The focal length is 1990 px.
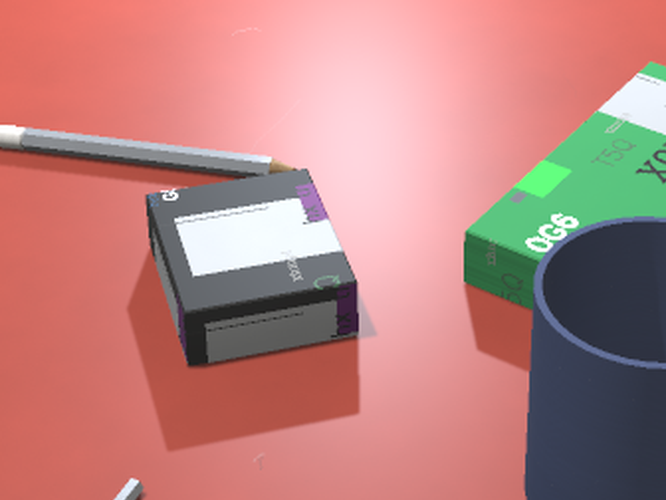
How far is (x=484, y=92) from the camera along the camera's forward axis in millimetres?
980

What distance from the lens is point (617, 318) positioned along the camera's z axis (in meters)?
0.757

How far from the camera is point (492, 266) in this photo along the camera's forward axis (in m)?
0.843

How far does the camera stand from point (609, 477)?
0.698 m

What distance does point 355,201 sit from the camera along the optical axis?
90.9 cm

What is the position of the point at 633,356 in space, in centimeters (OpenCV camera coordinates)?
(11.6, 4.1, 76.9)

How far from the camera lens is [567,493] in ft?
2.347

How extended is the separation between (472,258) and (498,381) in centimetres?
6.5

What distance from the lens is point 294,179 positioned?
873mm

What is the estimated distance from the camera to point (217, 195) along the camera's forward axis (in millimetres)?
865

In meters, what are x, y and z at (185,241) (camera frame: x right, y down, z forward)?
(-0.061, -0.004, 0.839)

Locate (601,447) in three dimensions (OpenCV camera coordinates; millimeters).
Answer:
(93, 69, 692)

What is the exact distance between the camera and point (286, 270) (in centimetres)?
82.1
